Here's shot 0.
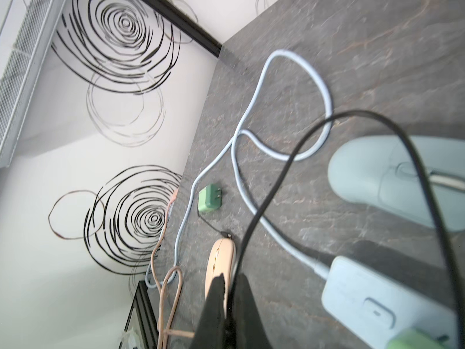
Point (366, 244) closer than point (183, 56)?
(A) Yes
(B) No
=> A
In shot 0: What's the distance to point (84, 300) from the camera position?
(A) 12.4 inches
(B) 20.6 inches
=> B
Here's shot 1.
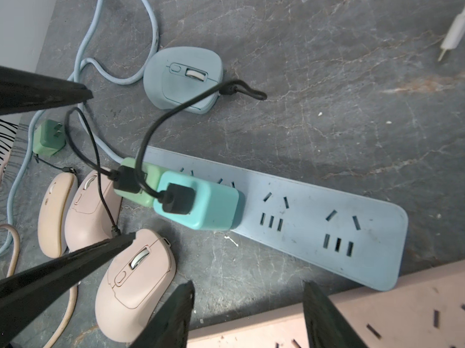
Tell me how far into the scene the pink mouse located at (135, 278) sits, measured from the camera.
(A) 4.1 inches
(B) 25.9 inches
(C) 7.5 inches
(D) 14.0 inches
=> C
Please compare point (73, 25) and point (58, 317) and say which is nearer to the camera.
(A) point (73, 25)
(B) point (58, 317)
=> B
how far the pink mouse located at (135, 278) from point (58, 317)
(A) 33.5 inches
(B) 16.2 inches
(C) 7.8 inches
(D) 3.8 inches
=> C
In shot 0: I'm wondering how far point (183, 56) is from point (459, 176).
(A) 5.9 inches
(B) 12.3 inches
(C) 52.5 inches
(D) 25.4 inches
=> D
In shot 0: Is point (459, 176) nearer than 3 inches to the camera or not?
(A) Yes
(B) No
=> B
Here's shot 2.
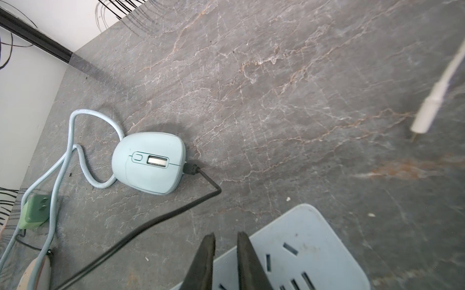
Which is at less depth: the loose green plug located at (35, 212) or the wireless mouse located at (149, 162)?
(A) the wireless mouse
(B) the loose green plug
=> A
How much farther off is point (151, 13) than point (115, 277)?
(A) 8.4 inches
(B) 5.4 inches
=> B
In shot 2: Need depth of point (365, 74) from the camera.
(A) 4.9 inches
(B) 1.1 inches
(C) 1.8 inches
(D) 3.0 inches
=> A
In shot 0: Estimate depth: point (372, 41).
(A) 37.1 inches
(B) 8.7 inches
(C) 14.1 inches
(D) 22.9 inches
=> B
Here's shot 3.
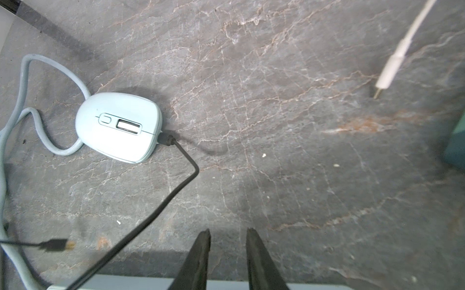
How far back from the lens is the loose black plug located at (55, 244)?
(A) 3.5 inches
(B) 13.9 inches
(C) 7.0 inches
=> C
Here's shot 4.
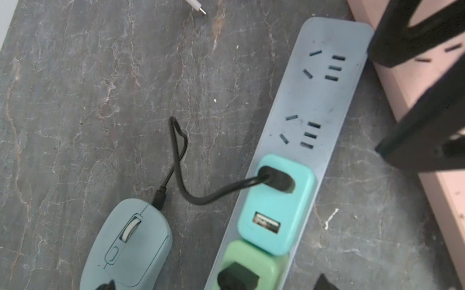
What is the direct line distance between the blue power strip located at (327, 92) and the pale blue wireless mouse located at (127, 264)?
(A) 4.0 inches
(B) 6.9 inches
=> B
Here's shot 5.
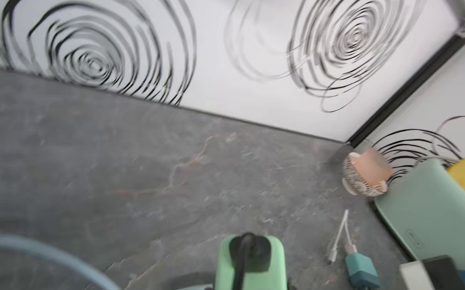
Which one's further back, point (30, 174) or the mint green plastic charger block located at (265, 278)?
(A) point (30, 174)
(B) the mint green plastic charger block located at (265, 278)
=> A
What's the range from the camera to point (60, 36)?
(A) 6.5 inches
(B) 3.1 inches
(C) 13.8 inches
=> C
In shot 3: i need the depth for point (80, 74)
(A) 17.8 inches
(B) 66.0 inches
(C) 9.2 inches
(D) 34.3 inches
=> C
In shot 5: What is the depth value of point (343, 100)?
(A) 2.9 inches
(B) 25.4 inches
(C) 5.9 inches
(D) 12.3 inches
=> B
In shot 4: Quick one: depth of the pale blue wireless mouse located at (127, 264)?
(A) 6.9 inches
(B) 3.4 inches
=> A
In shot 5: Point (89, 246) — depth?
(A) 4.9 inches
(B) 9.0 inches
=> B
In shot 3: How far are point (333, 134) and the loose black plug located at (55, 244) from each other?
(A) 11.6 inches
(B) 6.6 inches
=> A
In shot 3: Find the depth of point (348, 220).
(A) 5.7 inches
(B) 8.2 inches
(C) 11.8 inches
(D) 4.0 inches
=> D
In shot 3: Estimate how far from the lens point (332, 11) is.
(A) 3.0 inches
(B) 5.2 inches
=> B
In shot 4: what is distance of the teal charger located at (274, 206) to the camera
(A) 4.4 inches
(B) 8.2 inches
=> A
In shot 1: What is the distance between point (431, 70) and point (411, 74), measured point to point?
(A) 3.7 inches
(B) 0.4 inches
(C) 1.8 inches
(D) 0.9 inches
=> B
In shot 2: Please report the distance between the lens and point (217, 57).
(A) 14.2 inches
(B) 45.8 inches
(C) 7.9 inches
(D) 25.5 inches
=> C
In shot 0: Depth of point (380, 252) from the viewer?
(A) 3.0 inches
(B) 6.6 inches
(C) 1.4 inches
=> B
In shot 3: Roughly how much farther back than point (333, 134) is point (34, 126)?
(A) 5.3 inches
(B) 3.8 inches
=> A
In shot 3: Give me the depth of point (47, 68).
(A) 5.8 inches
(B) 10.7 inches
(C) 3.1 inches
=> B
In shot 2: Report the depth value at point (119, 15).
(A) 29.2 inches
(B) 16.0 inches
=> B
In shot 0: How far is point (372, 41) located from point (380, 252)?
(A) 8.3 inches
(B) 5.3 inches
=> A
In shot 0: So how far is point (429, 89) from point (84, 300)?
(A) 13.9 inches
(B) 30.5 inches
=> B
